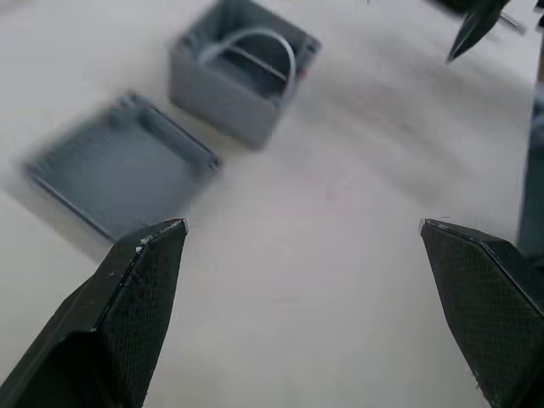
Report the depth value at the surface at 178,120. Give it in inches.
8.2 in
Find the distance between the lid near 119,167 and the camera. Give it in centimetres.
18.0 cm
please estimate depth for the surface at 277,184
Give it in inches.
8.3 in
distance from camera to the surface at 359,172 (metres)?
0.236 m
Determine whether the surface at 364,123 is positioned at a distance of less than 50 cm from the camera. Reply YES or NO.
YES
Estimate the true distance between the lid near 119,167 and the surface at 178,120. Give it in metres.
0.050 m
